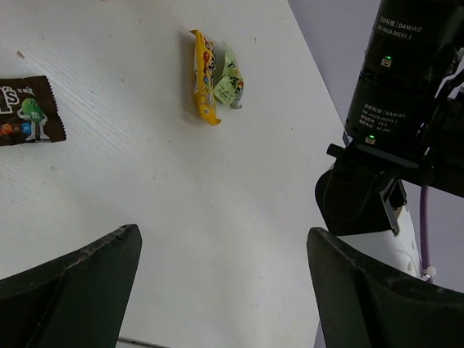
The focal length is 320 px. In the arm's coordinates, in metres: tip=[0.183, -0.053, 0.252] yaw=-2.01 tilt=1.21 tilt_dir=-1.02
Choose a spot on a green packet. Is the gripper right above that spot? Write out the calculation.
Green packet: at (228, 91)
Going straight down, the gripper lands at: (12, 216)
Error right in the image ≈ 0.277 m
Error up in the image ≈ 0.181 m
Image right, in the arm's axes = (cos(yaw), sin(yaw)) = (cos(-2.01), sin(-2.01)) = (-0.425, -0.905)
Image up, in the arm's axes = (-sin(yaw), cos(yaw)) = (0.905, -0.425)
Move = error right · image right + error up · image up = 0.277 · (-0.425, -0.905) + 0.181 · (0.905, -0.425) = (0.046, -0.328) m
New position = tip + move = (0.183, -0.053) + (0.046, -0.328) = (0.229, -0.381) m
Length of the move = √(0.046² + (-0.328)²) = 0.331 m
Lined up (within 0.02 m)? 0.331 ≥ 0.02, so no
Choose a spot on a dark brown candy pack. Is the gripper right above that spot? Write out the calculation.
Dark brown candy pack: at (16, 107)
Going straight down, the gripper lands at: (12, 216)
Error right in the image ≈ -0.006 m
Error up in the image ≈ 0.092 m
Image right, in the arm's axes = (cos(yaw), sin(yaw)) = (cos(-2.01), sin(-2.01)) = (-0.425, -0.905)
Image up, in the arm's axes = (-sin(yaw), cos(yaw)) = (0.905, -0.425)
Move = error right · image right + error up · image up = -0.006 · (-0.425, -0.905) + 0.092 · (0.905, -0.425) = (0.086, -0.034) m
New position = tip + move = (0.183, -0.053) + (0.086, -0.034) = (0.269, -0.087) m
Length of the move = √(0.086² + (-0.034)²) = 0.092 m
Lined up (within 0.02 m)? 0.092 ≥ 0.02, so no
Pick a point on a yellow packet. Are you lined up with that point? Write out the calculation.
Yellow packet: at (204, 54)
Going straight down, the gripper lands at: (12, 216)
Error right in the image ≈ 0.209 m
Error up in the image ≈ 0.211 m
Image right, in the arm's axes = (cos(yaw), sin(yaw)) = (cos(-2.01), sin(-2.01)) = (-0.425, -0.905)
Image up, in the arm's axes = (-sin(yaw), cos(yaw)) = (0.905, -0.425)
Move = error right · image right + error up · image up = 0.209 · (-0.425, -0.905) + 0.211 · (0.905, -0.425) = (0.102, -0.279) m
New position = tip + move = (0.183, -0.053) + (0.102, -0.279) = (0.285, -0.332) m
Length of the move = √(0.102² + (-0.279)²) = 0.297 m
Lined up (within 0.02 m)? 0.297 ≥ 0.02, so no
